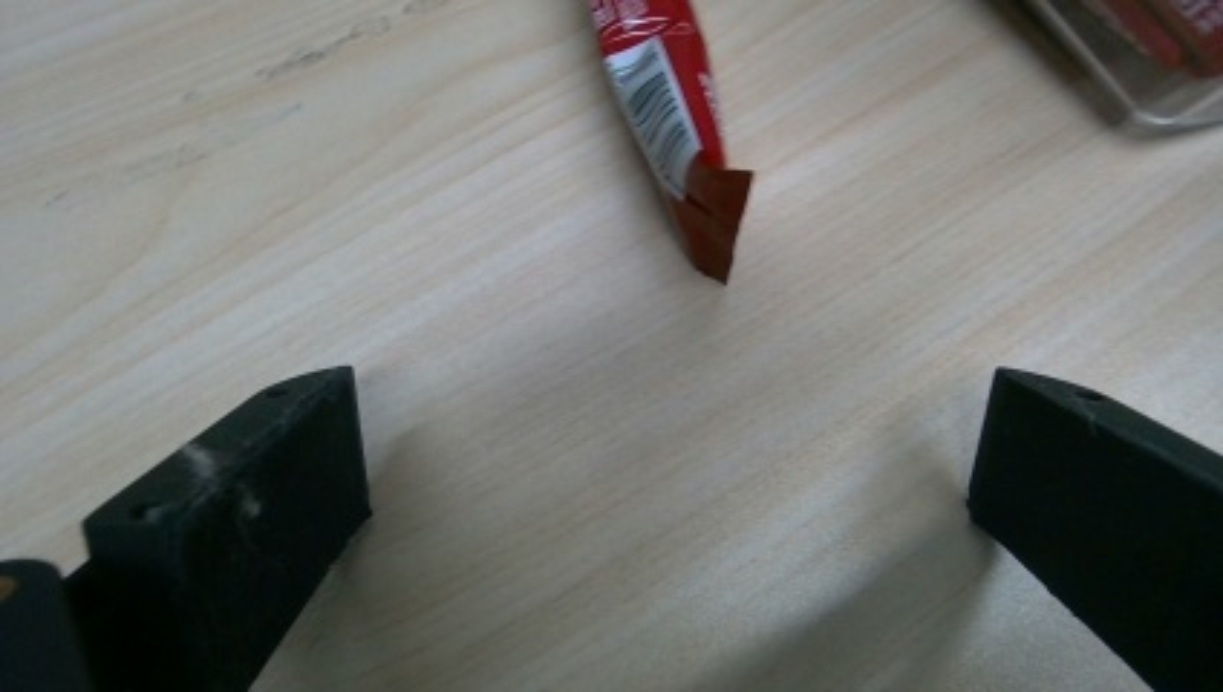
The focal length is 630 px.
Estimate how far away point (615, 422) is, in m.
0.101
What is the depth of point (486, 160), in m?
0.120
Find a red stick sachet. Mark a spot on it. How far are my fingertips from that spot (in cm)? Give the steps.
Where the fingertips would meet: at (665, 387), depth ≈ 11.4 cm
Red stick sachet: at (650, 44), depth ≈ 10.8 cm
Ahead = object depth - fingertip depth = 10.8 - 11.4 = -0.6 cm
Right of the fingertips ≈ -0.3 cm
Down from the fingertips ≈ -6.0 cm
Distance = √(ahead² + right² + down²) = √((-0.6)² + (-0.3)² + (-6.0)²) = 6.0 cm
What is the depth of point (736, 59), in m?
0.129
